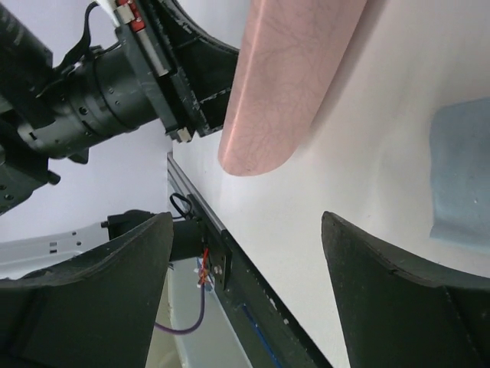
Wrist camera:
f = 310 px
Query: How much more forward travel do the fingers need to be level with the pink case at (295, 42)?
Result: Roughly 0.073 m.
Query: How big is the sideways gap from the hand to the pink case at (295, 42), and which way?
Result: From here, 0.030 m right.
